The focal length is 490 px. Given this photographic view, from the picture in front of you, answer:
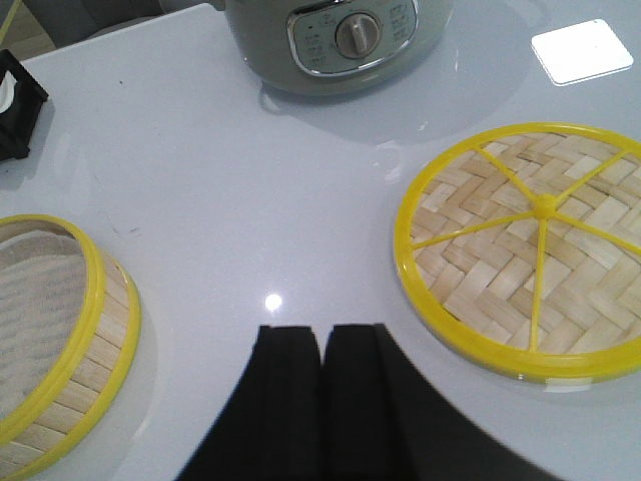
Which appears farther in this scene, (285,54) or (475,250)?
(285,54)

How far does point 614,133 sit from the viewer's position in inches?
15.86

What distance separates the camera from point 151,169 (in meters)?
0.55

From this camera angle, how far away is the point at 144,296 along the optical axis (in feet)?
1.49

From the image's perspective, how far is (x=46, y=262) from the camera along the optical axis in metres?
0.47

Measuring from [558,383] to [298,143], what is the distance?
32.2 cm

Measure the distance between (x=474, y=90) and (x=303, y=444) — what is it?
0.48m

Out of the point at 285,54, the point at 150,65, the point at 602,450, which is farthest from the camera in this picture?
the point at 150,65

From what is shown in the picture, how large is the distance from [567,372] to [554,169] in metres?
0.15

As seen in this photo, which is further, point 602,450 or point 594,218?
point 594,218

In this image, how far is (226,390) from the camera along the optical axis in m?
0.38

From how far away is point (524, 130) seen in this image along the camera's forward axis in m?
0.43

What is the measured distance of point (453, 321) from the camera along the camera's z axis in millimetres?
346

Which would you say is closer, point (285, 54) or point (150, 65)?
point (285, 54)

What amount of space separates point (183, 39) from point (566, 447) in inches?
25.38

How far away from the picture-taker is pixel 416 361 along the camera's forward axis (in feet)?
1.18

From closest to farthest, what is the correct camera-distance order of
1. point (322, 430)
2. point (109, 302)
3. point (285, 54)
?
1. point (322, 430)
2. point (109, 302)
3. point (285, 54)

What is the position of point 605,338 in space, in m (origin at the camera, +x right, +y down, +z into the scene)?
(0.183, 0.069, 0.316)

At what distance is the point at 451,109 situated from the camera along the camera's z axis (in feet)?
1.61

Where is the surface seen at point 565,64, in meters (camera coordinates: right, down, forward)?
(0.243, -0.160, 0.487)

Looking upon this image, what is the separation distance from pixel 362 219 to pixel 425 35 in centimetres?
20.1

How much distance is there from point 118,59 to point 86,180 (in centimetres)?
22.6

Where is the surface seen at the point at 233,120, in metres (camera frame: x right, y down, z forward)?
(-0.095, -0.123, 0.564)
